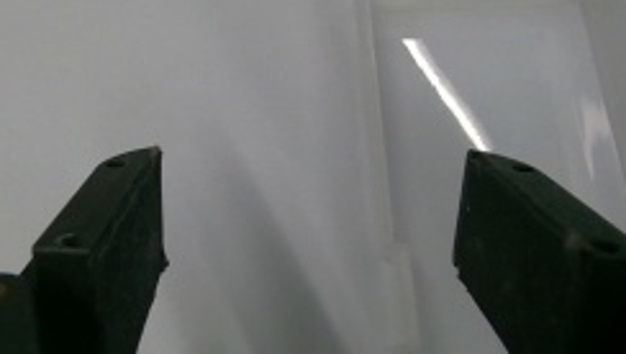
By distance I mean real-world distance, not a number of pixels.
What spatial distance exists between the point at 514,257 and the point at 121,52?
0.12 meters

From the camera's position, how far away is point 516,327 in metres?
0.09

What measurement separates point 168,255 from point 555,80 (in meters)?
0.12

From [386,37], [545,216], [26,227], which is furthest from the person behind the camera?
[386,37]

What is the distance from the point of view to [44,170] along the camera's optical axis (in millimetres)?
149

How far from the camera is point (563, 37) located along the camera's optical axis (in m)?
0.17

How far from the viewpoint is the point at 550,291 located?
0.254 feet

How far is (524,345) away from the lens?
0.08 meters

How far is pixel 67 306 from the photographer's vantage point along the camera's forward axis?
0.07 meters

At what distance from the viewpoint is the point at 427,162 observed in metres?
0.16

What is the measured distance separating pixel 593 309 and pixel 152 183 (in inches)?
2.57

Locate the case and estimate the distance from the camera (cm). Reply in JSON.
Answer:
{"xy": [496, 96], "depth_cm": 16.2}

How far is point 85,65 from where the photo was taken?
0.16 meters

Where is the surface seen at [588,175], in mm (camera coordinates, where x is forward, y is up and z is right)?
(157, 1, 73)

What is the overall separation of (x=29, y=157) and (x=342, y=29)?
0.10 metres

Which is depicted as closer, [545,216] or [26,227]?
[545,216]

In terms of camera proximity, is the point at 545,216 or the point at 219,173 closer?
the point at 545,216

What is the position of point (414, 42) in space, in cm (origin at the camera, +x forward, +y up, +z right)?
(16.5, 4.0, 2.9)
